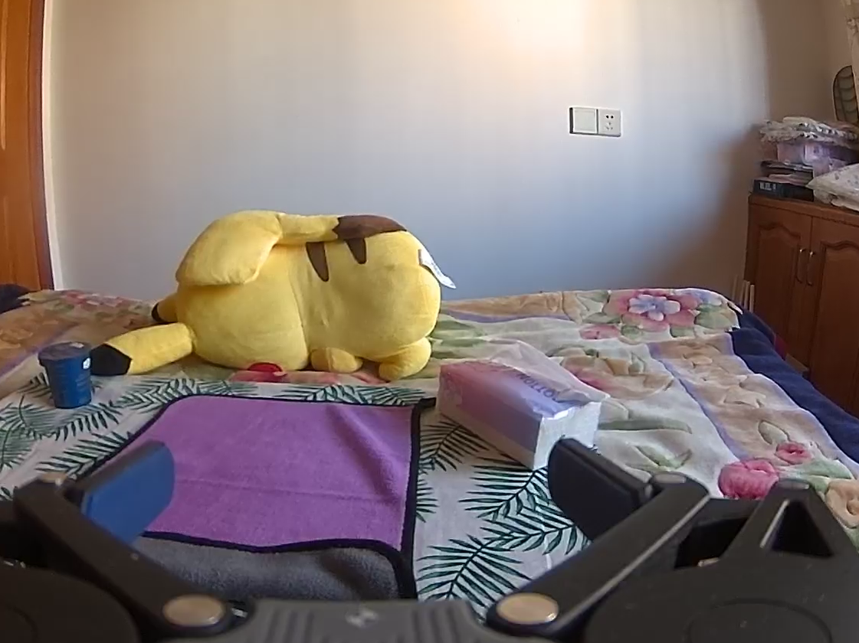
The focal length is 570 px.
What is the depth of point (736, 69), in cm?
138.7
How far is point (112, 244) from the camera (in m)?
1.790
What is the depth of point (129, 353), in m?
0.672
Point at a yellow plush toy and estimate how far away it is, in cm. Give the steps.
Location: (290, 291)
Edges: (271, 363), (274, 212)
Size in pixels = sqrt((274 - 271)**2 + (363 - 212)**2) = 151 px
True size ~ 20.3 cm
Depth = focal length * true size / size in pixels = 570 * 20.3 / 151 = 76.6 cm
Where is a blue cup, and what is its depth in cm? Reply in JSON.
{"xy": [64, 360], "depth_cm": 55.2}
